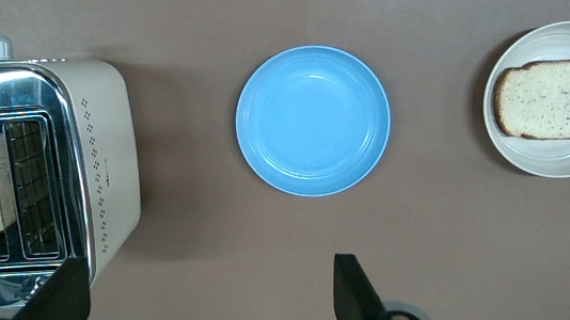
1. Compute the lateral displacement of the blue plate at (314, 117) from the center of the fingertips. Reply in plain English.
10.8 cm right.
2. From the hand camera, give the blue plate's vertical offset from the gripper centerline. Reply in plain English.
That's 1.4 cm up, gripper frame.
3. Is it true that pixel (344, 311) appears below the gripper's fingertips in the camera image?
Yes.
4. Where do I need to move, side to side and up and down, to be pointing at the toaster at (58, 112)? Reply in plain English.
Correction is 16.2 cm left and 3.7 cm up.
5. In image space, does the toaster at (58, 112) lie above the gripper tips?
Yes.
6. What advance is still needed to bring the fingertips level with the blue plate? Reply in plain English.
38.9 cm along the approach axis.
